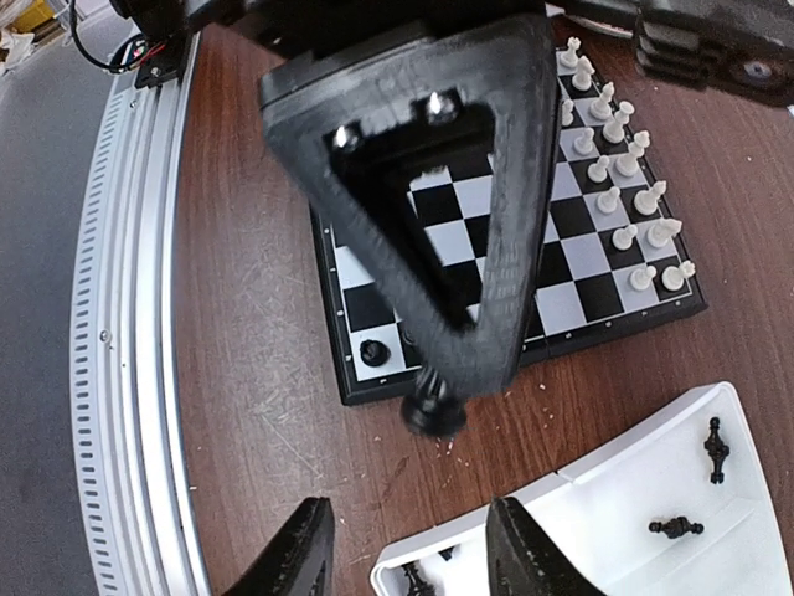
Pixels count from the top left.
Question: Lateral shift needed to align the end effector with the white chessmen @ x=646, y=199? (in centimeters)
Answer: The left-right offset of the white chessmen @ x=646, y=199 with respect to the end effector is 18.5 cm right.

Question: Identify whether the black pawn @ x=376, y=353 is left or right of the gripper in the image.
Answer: Relative to the end effector, the black pawn @ x=376, y=353 falls on the left.

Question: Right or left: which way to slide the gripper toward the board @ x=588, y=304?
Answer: To grasp the board @ x=588, y=304, the jaws have to slide right.

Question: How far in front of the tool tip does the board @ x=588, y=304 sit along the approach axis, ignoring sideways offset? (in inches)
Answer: The approach-axis offset between the TCP and the board @ x=588, y=304 is 7.3 in.

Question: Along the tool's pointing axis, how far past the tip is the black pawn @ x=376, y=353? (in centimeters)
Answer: The along-axis distance from the fingertips to the black pawn @ x=376, y=353 works out to 17.3 cm.

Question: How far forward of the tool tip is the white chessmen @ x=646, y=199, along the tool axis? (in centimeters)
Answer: The fingertips would draw even with the white chessmen @ x=646, y=199 after a forward move of 22.6 cm.

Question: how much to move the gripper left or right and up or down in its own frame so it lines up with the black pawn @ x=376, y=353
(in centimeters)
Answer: To center the black pawn @ x=376, y=353 on the tool axis, the gripper moves 2.0 cm left and 5.8 cm down.

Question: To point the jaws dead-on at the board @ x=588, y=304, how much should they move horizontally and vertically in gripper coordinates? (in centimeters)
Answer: To line the gripper up with the board @ x=588, y=304 in its own frame, it should move 12.7 cm right and 2.9 cm down.

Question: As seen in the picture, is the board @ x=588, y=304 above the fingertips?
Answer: Yes.

